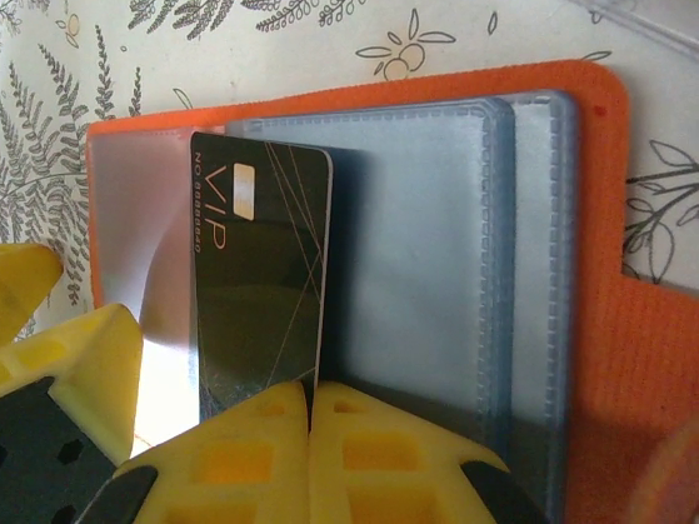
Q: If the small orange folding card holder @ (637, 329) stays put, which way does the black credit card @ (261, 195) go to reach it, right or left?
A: right
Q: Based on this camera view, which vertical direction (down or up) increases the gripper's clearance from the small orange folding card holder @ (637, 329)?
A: down
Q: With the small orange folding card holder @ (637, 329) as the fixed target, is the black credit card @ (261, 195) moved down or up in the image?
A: down
